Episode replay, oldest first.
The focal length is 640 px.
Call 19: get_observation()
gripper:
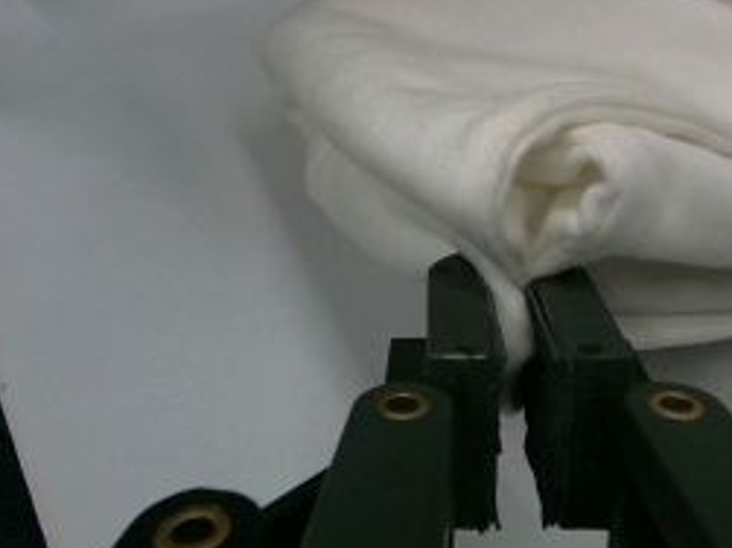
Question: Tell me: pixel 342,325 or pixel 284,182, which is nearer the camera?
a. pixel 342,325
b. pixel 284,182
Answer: a

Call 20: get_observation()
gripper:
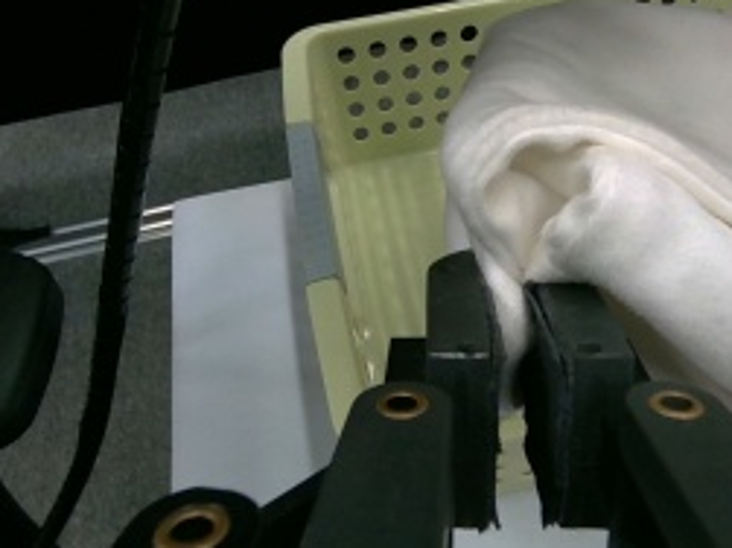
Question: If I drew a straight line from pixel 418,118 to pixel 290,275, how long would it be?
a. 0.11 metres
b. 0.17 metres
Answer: a

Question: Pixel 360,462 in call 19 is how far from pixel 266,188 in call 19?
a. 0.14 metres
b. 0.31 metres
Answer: a

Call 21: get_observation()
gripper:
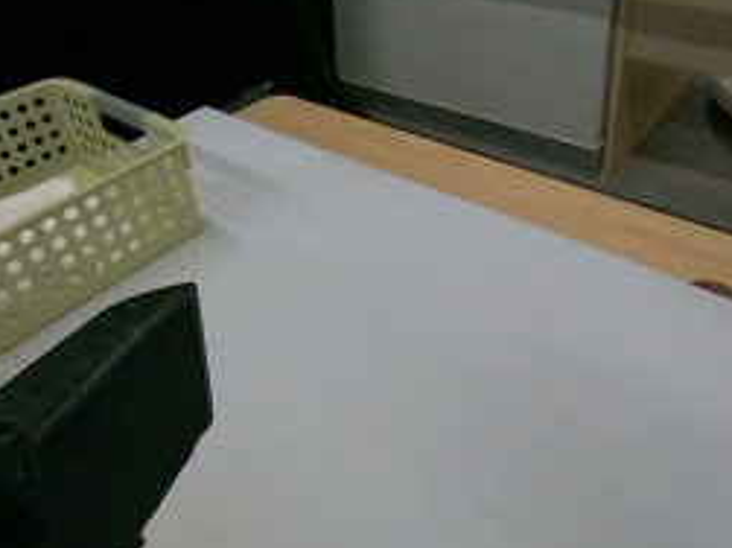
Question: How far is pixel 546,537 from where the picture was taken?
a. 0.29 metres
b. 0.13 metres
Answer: a

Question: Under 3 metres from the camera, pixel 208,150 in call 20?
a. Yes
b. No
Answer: a

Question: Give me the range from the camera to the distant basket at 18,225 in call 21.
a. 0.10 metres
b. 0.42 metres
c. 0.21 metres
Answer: b

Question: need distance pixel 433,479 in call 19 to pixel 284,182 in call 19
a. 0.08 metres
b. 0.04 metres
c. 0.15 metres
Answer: c

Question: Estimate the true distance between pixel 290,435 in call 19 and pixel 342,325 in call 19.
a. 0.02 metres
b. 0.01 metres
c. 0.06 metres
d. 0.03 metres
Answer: d

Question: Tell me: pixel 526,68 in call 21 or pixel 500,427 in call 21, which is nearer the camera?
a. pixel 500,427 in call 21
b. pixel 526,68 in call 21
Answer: a

